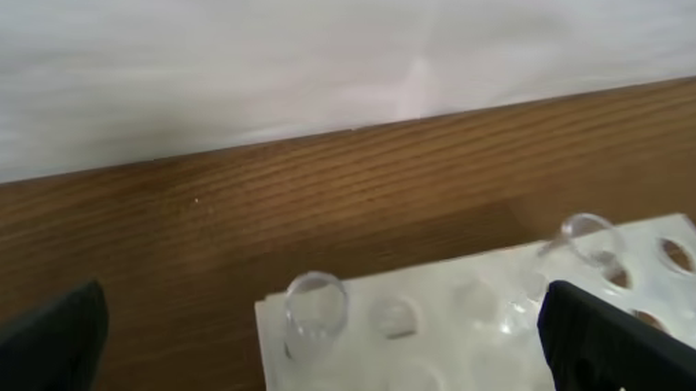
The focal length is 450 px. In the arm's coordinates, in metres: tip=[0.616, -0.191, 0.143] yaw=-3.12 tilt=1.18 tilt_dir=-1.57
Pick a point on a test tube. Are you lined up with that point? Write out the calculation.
Test tube: pixel (316, 301)
Spot straight below the gripper: (310, 375)
Offset right in the image: about 0.001 m
Offset up in the image: about 0.024 m
Image right, in the arm's axes = (cos(yaw), sin(yaw)) = (cos(-3.12), sin(-3.12)) = (-1.000, -0.022)
Image up, in the arm's axes = (-sin(yaw), cos(yaw)) = (0.022, -1.000)
Move = offset right * image right + offset up * image up = 0.001 * (-1.000, -0.022) + 0.024 * (0.022, -1.000) = (0.000, -0.024) m
New position = tip + move = (0.616, -0.191) + (0.000, -0.024) = (0.616, -0.215) m
Distance to move = sqrt(0.000^2 + (-0.024)^2) = 0.024 m
Lined up (within 0.02 m)? 0.024 >= 0.02, so no
